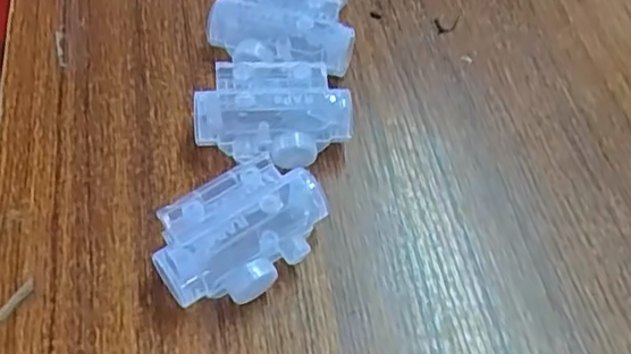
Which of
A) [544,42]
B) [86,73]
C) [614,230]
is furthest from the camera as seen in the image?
[544,42]

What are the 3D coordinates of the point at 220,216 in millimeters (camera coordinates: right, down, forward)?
(-37, 15, 253)

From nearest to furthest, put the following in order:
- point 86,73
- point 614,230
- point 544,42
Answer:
point 614,230 < point 86,73 < point 544,42

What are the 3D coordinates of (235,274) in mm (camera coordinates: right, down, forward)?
(-30, 37, 247)

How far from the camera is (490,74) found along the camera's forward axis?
0.338 metres

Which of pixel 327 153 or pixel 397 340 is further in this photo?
pixel 327 153

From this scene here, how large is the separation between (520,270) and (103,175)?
18.6 centimetres

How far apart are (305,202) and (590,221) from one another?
130mm

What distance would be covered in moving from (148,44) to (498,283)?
0.677 feet

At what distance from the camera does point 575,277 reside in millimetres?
277

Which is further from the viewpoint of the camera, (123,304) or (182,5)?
(182,5)

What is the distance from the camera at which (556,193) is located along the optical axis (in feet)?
0.983

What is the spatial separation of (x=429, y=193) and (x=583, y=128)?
0.090m

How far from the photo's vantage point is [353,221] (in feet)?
0.948

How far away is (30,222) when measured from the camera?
0.277 m

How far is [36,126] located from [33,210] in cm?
4.5

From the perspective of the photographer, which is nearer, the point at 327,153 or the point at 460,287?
the point at 460,287

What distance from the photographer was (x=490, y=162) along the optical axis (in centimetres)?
30.8

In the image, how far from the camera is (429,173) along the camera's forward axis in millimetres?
301

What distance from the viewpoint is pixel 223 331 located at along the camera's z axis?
256 mm

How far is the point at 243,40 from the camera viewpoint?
1.024 ft

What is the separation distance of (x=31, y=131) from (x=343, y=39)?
0.152 m

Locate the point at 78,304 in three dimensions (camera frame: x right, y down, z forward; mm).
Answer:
(-94, 50, 259)
